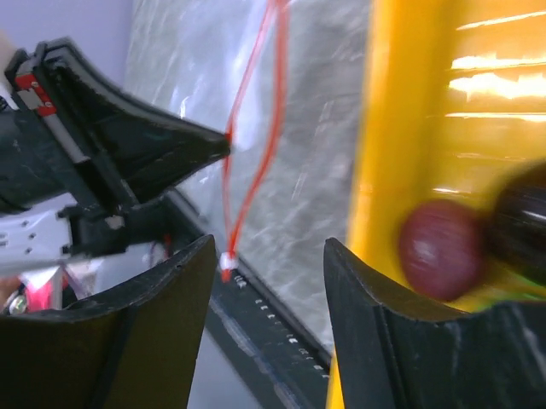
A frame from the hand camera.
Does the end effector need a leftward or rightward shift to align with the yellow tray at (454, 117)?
right
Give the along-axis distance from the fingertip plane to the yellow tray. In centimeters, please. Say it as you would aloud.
eleven centimetres
